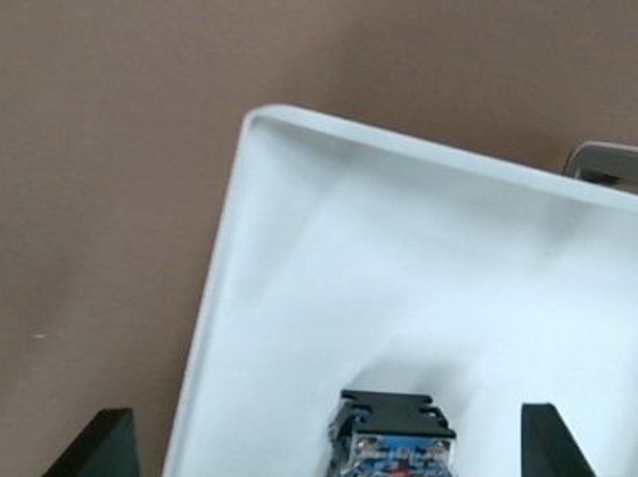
Q1. Tell me the distance from the viewpoint to the drawer near (283, 261). Use centimeters.
A1. Around 22 cm.

Q2. which of the surface at (105, 178) and the surface at (200, 378) does the camera see from farther away
A2. The surface at (105, 178).

Q3. Tell me the distance from the viewpoint to the surface at (273, 459). Use centimeters.
A3. Around 24 cm.

Q4. The drawer near (283, 261) from the surface at (286, 159), distance? Use centimeters.
A4. Around 3 cm.

Q5. Find the depth of the surface at (357, 168). Use centimeters.
A5. Around 21 cm.

Q6. Where along the depth axis is the surface at (7, 16), counting from the camera? Use centimeters.
A6. Around 26 cm.

Q7. Distance from the surface at (7, 16) to the surface at (357, 168)? Use centimeters.
A7. Around 16 cm.

